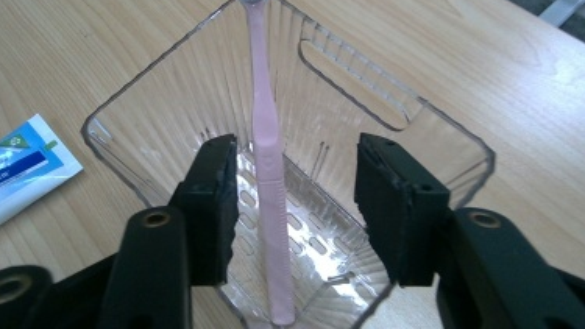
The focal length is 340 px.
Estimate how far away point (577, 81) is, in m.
0.254
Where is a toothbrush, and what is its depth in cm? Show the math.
Location: (264, 134)
Opposite edges: (254, 141), (280, 139)
Size in the image = √((280 - 254)² + (141 - 139)²) = 26 px
Actual size ≈ 1.1 cm
Distance = focal length · actual size / size in the image = 340 · 1.1 / 26 = 14.4 cm
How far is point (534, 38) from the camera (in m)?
0.274
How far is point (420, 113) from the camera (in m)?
0.116
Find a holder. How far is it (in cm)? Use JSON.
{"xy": [141, 114], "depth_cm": 13.5}
